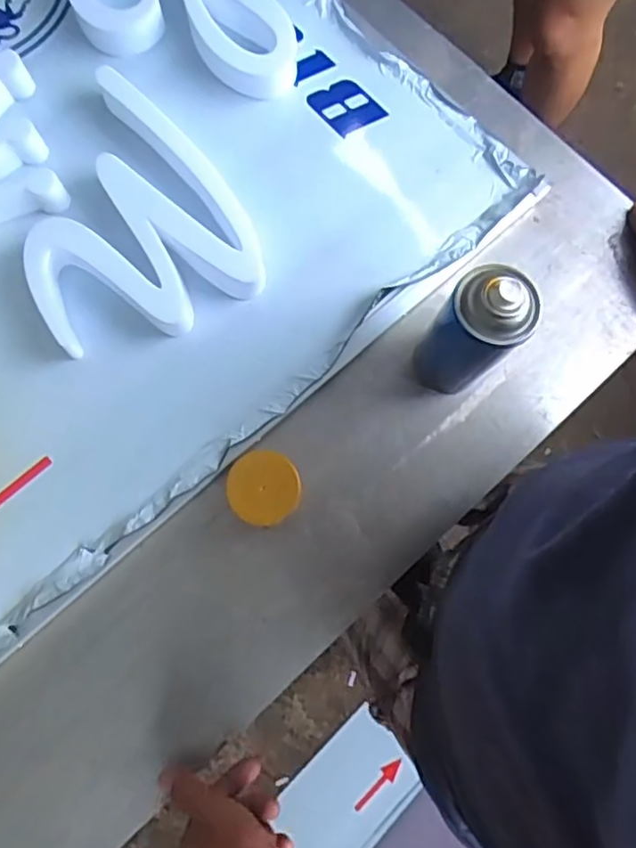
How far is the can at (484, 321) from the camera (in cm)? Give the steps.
Edges: (413, 375), (533, 283)
Physical size ≈ 12.5 cm
Size in pixels = √((533 - 413)² + (375 - 283)²) = 151 px
Focal length ≈ 640 px
Depth = focal length × physical size / size in pixels = 640 × 12.5 / 151 = 53.0 cm
